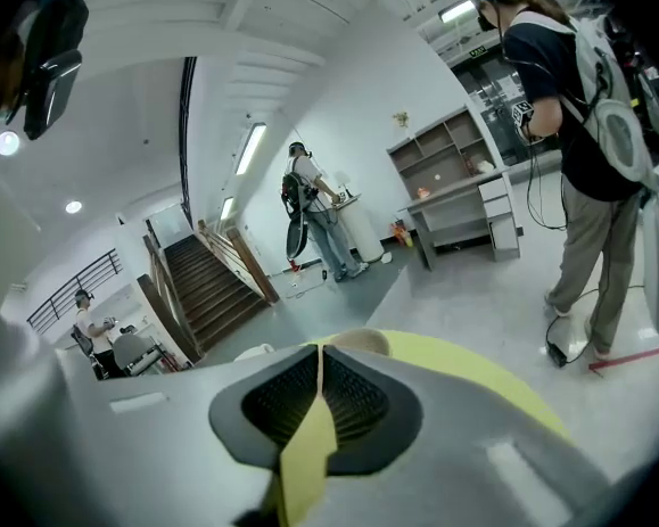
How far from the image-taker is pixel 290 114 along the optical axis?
6.505 ft

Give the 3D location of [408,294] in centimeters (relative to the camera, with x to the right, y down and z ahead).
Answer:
(66.3, 26.0, 138.0)

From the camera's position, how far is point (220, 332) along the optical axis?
6.636 feet

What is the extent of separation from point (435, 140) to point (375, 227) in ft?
3.907

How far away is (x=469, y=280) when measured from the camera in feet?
3.871

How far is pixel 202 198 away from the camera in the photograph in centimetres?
288.3

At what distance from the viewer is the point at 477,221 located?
1314 millimetres

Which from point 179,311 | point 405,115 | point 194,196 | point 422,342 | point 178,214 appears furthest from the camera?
point 178,214

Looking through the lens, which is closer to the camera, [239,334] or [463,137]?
[463,137]

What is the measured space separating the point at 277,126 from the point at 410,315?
3.122 m

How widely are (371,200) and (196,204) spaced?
3.426 meters

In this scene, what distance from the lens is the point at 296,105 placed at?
72.74 inches

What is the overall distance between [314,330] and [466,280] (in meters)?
1.283

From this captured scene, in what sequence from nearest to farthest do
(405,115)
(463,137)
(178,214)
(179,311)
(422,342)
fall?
1. (422,342)
2. (463,137)
3. (405,115)
4. (179,311)
5. (178,214)

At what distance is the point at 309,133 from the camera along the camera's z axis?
201.6 centimetres

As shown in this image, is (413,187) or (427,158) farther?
(413,187)

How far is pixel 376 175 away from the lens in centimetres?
180.8

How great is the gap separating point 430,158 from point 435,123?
32.8 cm

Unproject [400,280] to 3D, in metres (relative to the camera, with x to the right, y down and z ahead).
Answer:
(0.569, 0.138, 1.336)

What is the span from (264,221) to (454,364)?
14.021 ft

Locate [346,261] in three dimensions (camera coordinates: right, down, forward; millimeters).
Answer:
(177, -24, 1783)

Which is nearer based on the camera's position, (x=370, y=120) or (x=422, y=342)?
(x=422, y=342)

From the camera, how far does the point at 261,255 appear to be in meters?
5.081
